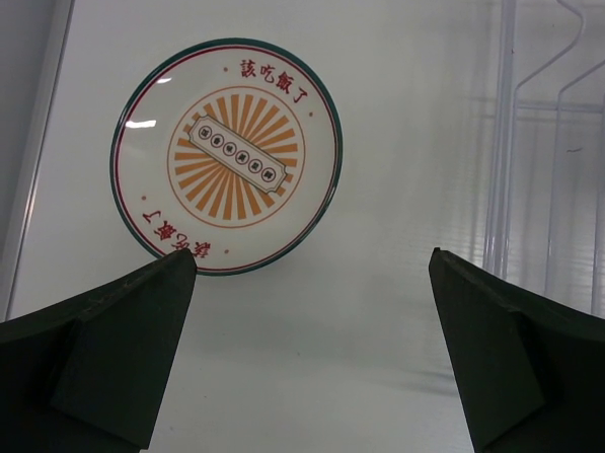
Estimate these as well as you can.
lateral move to align with the plate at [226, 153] (inches) = 3.1 to the left
the rack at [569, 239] left/right of gripper = right
fingers to the plate forward along the approach axis (inches) = 6.9
the rack depth (inches) = 11.6
